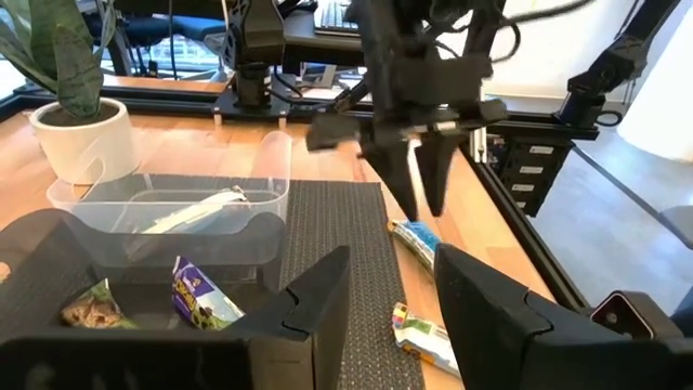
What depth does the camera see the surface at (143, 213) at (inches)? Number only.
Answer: 11.3
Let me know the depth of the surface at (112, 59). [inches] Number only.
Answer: 75.0
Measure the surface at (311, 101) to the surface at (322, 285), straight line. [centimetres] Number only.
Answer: 60.1
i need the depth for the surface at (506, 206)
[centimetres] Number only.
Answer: 47.0
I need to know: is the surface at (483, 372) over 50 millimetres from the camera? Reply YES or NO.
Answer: YES
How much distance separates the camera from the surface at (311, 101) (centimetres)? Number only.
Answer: 64.1
